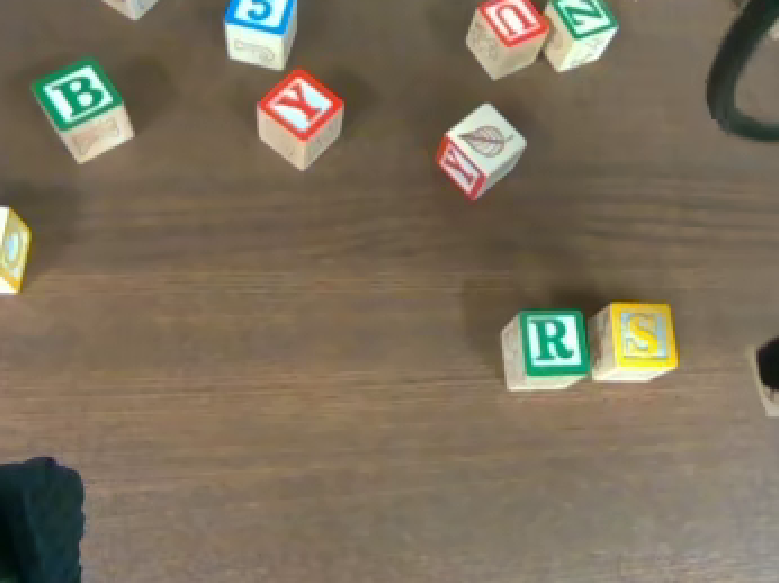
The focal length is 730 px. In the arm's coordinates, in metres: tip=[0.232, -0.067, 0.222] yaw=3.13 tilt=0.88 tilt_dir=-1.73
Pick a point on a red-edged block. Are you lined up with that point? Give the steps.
Red-edged block: at (298, 111)
Where the gripper would land if it went straight down: (337, 534)
Error right in the image: about -0.032 m
Error up in the image: about 0.184 m
Image right, in the arm's axes = (cos(yaw), sin(yaw)) = (cos(3.13), sin(3.13)) = (-1.000, 0.012)
Image up, in the arm's axes = (-sin(yaw), cos(yaw)) = (-0.012, -1.000)
Move = error right * image right + error up * image up = -0.032 * (-1.000, 0.012) + 0.184 * (-0.012, -1.000) = (0.030, -0.184) m
New position = tip + move = (0.232, -0.067) + (0.030, -0.184) = (0.262, -0.251) m
Length of the move = sqrt(0.030^2 + (-0.184)^2) = 0.186 m
Lined up (within 0.02 m)? 0.186 >= 0.02, so no
